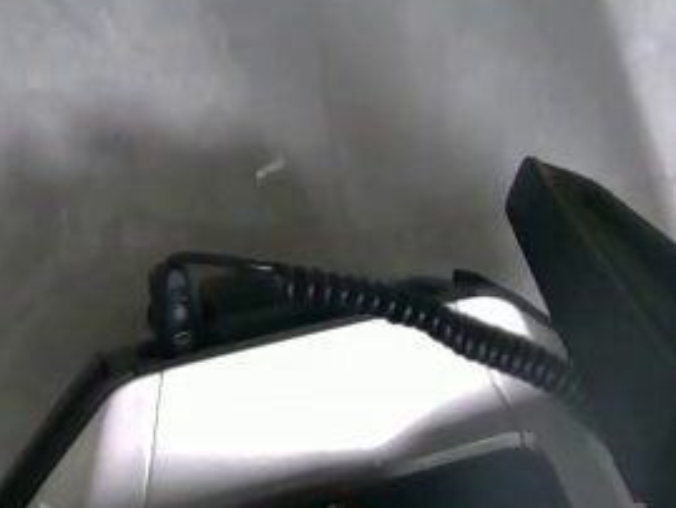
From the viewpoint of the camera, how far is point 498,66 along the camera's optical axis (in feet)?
2.345

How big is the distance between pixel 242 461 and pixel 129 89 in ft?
0.967

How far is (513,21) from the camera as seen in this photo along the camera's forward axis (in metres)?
0.710

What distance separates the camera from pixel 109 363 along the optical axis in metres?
0.472

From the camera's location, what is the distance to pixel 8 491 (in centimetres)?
45.5

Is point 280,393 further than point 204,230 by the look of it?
No

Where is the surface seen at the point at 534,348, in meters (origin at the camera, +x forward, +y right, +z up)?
(0.513, 0.108, -0.054)

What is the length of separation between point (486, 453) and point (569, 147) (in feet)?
1.082

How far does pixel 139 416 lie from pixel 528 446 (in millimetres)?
236

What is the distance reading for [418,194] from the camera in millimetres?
715

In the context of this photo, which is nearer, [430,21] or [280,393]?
[280,393]

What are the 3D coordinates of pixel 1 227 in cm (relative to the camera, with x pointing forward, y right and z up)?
(59.6, -25.7, 2.0)

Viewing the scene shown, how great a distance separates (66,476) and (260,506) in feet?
0.375

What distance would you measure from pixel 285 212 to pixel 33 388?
24.9cm

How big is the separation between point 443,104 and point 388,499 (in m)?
0.334

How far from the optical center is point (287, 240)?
2.241ft

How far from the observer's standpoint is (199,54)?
618 mm

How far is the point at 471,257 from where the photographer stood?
74.8 cm

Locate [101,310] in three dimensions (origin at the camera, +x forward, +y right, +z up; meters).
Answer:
(0.639, -0.189, -0.046)

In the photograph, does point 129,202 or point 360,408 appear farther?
point 129,202

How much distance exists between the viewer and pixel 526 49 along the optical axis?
72.1 centimetres
